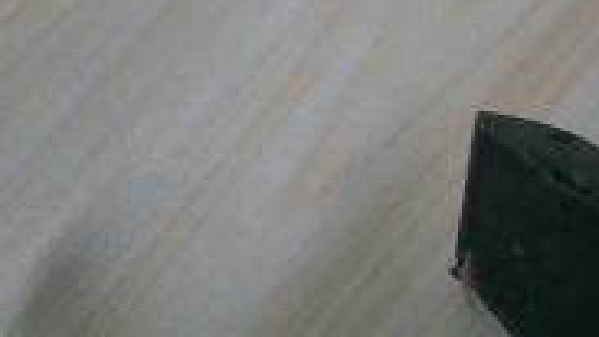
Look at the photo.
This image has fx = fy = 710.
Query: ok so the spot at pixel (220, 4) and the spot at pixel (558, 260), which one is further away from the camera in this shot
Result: The spot at pixel (220, 4).
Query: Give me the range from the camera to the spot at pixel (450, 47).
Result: 13.6 centimeters.
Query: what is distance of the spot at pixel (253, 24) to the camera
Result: 13.6 centimeters.
